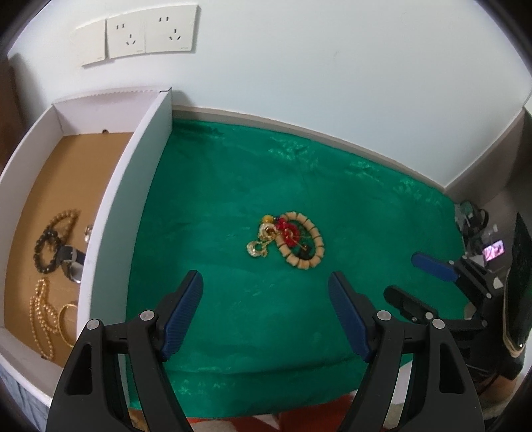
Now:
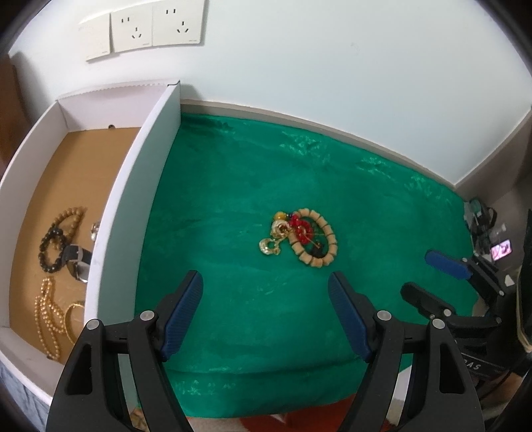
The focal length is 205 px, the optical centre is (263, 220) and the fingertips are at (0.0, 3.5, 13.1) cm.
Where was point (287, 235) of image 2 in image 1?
[275, 238]
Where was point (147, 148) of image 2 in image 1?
[140, 153]
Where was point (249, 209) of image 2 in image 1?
[237, 213]
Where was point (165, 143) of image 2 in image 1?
[156, 148]
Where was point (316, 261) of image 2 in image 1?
[303, 263]
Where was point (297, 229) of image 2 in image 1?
[284, 232]
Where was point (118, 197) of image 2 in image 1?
[111, 200]
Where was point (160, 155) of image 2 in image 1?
[152, 160]
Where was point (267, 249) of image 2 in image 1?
[254, 251]
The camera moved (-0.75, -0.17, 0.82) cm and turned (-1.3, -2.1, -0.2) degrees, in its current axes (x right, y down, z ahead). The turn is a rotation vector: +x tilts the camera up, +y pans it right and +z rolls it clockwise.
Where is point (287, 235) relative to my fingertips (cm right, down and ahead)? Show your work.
In image 1: (275, 238)
Lens distortion: small
With the camera's turn undone = (275, 238) rotated by (1.3, 2.1, 0.2) degrees = (282, 233)
Shift in x = 282 - 287 = -5 px, too small to triangulate
Estimated depth ≈ 29.3 cm
Right of the camera = (x - centre x) * depth / focal length = (287 - 263) * 29.3 / 205 = 3.4 cm
Down from the camera = (y - centre y) * depth / focal length = (235 - 220) * 29.3 / 205 = 2.1 cm
From the fingertips = (right, down, depth) - fingertips = (3.4, 2.1, 29.3) - (0.0, 3.5, 13.1) = (3.4, -1.4, 16.2) cm
Would closing now pinch that exact spot? no
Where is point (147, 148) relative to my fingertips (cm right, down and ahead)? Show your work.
In image 1: (140, 153)
Lens distortion: too large to triangulate
Estimated depth ≈ 21.5 cm
Right of the camera ≈ -14.5 cm
Down from the camera ≈ -8.9 cm
From the fingertips = (right, down, depth) - fingertips = (-14.5, -8.9, 21.5) - (0.0, 3.5, 13.1) = (-14.5, -12.4, 8.4) cm
Would closing now pinch that exact spot? no
